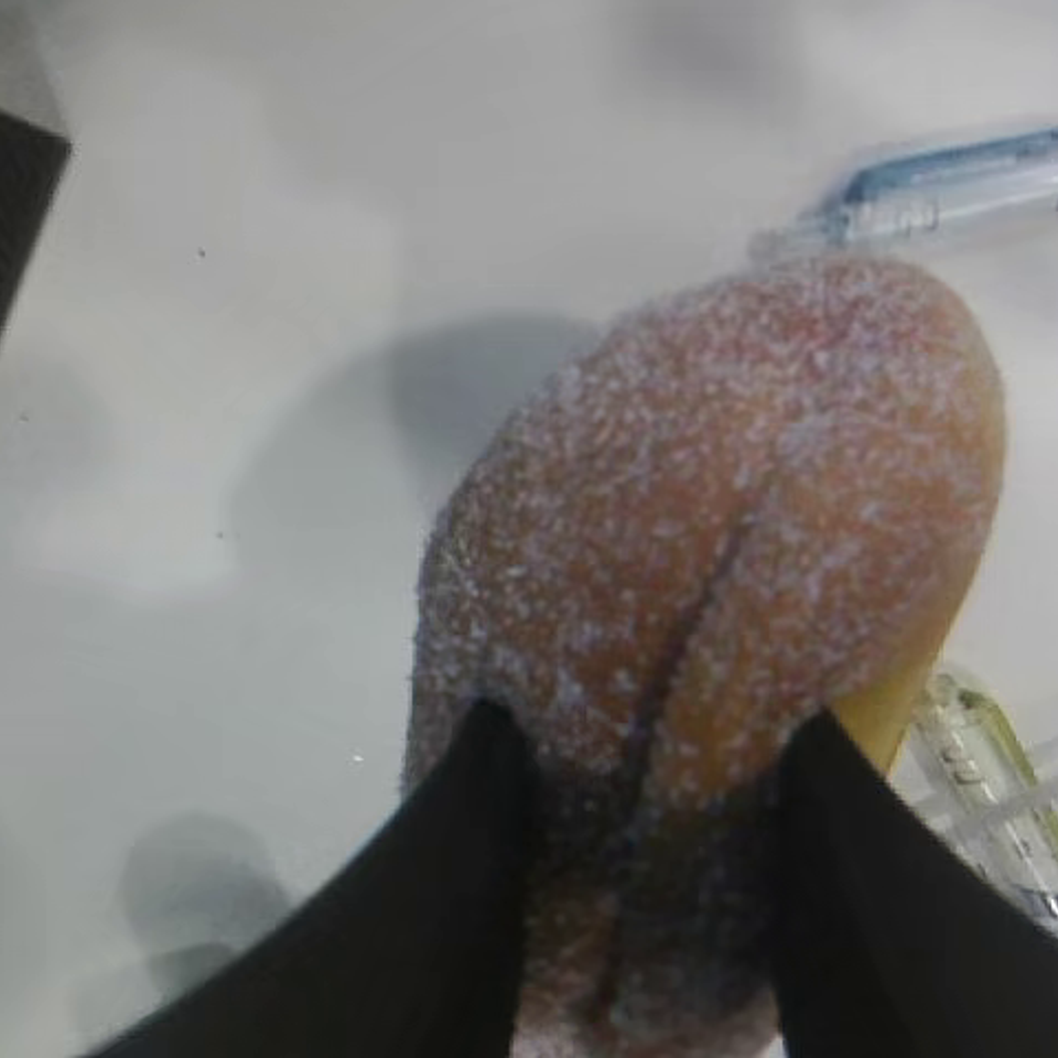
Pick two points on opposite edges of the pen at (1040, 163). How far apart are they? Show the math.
Actual span ≈ 1.6 cm
Opposite edges: (1034, 130), (1051, 215)
Span in pixels = √((1051 − 1034)² + (215 − 130)²) = 87 px
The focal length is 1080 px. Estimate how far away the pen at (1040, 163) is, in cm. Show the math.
Distance = focal length × actual span / span in pixels = 1080 × 1.6 / 87 = 19.9 cm
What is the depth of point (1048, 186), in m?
0.204
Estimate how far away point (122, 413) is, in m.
0.214
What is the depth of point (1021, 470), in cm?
21.6
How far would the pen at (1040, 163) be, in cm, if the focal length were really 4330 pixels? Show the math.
Distance = focal length × actual span / span in pixels = 4330 × 1.6 / 87 = 79.6 cm
